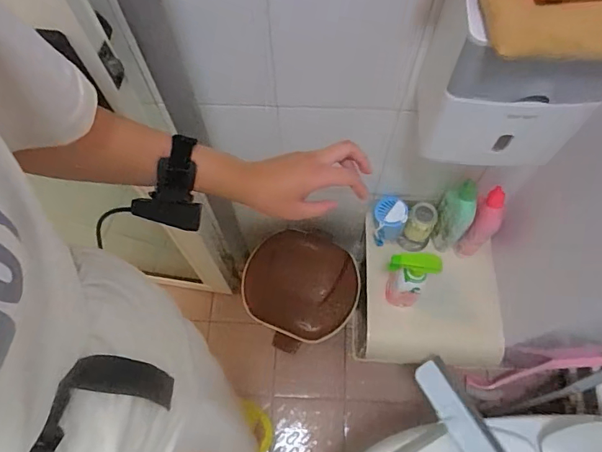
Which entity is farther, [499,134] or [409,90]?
[409,90]

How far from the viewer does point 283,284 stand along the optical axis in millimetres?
1066

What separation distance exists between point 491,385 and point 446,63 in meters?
0.890

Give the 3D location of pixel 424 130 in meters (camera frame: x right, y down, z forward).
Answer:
(0.156, -0.121, 0.575)

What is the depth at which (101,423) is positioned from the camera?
371 millimetres

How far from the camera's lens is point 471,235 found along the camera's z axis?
96.6cm

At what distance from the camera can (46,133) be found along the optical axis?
1.103 ft

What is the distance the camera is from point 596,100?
0.492 meters

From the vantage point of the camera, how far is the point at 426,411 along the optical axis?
3.993 ft

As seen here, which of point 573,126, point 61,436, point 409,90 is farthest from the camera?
point 409,90

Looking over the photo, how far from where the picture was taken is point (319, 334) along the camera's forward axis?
1048mm

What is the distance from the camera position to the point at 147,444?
427 mm

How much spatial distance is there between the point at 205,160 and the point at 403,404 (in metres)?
1.025

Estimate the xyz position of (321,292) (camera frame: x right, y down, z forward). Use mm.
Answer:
(48, 154, 1056)

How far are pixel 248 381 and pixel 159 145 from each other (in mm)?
959

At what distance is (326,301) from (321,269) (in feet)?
0.249

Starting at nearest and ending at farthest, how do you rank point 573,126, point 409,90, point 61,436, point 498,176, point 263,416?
point 61,436 → point 573,126 → point 409,90 → point 498,176 → point 263,416

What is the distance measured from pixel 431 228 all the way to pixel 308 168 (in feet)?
1.937

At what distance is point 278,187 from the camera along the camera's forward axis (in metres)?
0.476

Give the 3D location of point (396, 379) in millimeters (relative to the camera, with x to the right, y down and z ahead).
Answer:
(264, 423, 1255)

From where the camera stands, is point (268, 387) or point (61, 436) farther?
point (268, 387)

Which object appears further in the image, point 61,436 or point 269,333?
point 269,333

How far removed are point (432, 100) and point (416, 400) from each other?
0.948 meters
